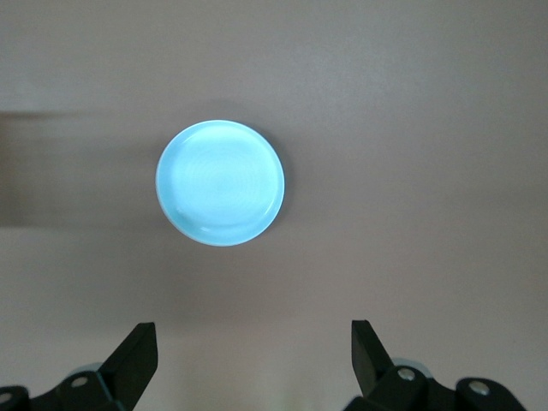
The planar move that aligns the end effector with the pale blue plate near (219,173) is 70 millimetres left and 71 millimetres up.
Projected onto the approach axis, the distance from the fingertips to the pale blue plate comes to 338 millimetres.
